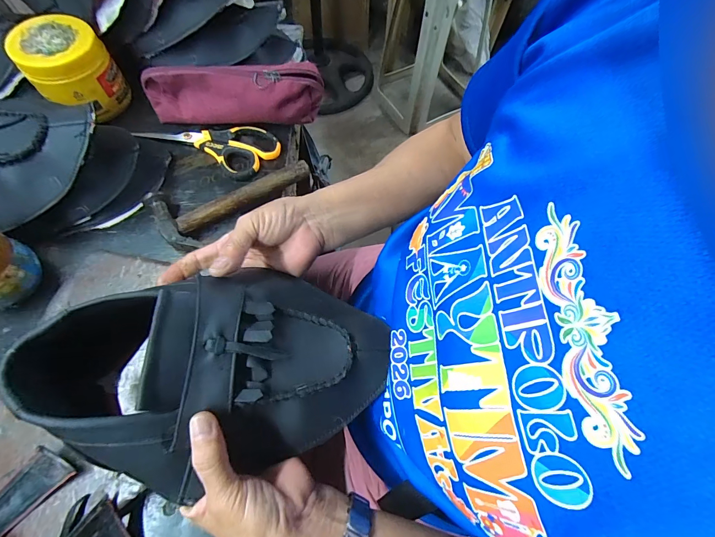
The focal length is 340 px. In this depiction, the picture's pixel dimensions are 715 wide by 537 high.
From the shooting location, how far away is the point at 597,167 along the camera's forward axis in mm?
152

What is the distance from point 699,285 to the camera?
0.119 meters

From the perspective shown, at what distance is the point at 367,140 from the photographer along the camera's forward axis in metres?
1.422

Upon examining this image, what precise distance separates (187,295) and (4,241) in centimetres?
25.1

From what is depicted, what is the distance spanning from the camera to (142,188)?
16.71 inches

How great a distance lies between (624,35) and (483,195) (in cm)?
9.1

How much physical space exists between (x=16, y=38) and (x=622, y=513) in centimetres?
68.2

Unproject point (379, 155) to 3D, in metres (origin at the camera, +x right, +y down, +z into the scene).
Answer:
(0.088, -0.454, 1.383)

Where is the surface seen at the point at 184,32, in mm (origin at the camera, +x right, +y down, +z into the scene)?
(-229, -313, 454)

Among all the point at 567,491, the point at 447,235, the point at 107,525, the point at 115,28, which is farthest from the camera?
the point at 115,28

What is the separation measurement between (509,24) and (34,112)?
163.6 centimetres

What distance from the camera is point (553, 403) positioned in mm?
159

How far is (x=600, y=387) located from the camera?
0.144m

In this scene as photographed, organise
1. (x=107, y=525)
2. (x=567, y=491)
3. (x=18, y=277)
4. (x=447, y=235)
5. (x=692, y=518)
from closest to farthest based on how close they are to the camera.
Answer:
(x=692, y=518) < (x=567, y=491) < (x=447, y=235) < (x=107, y=525) < (x=18, y=277)

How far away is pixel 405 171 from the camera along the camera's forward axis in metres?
0.351

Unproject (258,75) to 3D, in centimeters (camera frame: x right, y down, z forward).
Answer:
(-12.6, -24.5, 43.4)

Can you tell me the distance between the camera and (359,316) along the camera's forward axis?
31.5 centimetres

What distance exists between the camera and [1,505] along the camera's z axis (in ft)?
0.886

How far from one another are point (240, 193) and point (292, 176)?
0.212 feet

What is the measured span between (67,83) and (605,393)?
595 mm

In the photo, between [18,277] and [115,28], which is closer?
[18,277]

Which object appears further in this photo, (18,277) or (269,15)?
(269,15)

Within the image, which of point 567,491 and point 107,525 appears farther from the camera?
point 107,525
